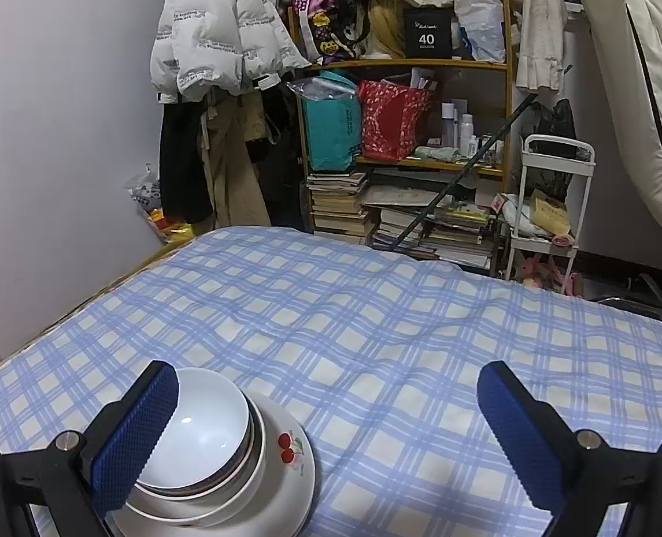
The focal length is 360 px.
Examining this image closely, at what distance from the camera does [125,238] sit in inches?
48.85

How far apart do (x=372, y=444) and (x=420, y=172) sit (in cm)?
96.1

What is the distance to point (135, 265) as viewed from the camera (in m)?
1.314

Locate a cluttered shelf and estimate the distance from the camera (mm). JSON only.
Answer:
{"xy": [405, 121], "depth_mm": 1000}

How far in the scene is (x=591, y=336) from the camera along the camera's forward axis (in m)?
0.365

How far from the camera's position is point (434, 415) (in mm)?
314

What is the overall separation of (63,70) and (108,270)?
2.608ft

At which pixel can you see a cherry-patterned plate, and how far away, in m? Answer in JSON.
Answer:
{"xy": [283, 502], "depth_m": 0.245}

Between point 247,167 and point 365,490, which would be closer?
point 365,490

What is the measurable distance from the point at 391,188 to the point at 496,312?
833mm

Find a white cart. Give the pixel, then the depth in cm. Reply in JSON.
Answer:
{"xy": [549, 213], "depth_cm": 79.7}

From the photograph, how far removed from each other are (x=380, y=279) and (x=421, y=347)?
147mm

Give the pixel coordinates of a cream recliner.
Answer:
(647, 81)

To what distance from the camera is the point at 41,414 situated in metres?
0.301

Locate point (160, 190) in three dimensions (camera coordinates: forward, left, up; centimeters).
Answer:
(116.3, 61.5, 28.1)

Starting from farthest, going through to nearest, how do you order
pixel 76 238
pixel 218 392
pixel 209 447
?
pixel 76 238 → pixel 218 392 → pixel 209 447

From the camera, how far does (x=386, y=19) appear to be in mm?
882

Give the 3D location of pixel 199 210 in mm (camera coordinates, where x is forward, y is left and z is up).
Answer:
(1212, 472, 208)

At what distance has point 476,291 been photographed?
0.476 meters

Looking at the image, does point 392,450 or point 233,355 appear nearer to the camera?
point 392,450

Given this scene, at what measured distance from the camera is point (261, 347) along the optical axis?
40.7 cm

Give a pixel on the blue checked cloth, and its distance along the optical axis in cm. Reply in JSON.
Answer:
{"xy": [387, 340], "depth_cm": 41.3}
